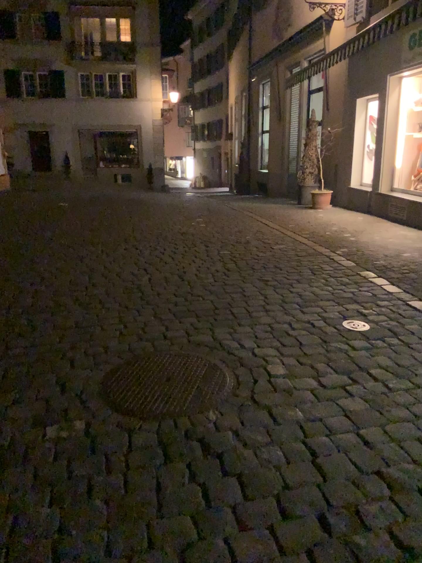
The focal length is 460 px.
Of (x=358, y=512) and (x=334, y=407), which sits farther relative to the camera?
(x=334, y=407)

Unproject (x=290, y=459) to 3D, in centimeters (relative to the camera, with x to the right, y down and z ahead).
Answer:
(34, 78, 196)

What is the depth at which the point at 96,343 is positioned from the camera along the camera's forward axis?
10.0ft

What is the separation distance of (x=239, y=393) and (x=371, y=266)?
9.82 ft

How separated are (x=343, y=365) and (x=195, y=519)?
1457 millimetres

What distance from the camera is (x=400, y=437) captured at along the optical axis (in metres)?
2.10

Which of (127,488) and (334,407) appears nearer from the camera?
(127,488)

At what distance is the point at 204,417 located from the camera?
2223mm

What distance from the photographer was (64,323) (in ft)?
11.1

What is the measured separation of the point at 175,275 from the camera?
4676mm

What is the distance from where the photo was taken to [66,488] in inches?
70.7

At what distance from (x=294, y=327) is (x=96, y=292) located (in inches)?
70.0

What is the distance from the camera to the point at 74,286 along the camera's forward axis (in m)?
4.27

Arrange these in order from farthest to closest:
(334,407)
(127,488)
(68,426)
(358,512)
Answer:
(334,407) > (68,426) > (127,488) > (358,512)

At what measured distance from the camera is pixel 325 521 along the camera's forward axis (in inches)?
65.4

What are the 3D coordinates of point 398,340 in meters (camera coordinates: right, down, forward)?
(1.27, 0.44, 3.15)

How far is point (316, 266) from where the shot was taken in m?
4.96

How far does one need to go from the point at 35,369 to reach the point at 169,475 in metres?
1.21

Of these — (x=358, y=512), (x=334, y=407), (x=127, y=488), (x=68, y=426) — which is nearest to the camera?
(x=358, y=512)

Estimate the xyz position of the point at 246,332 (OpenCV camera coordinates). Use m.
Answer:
(0.25, 0.40, 3.25)

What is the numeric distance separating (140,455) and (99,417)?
35cm

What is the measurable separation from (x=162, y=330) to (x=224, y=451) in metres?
1.38
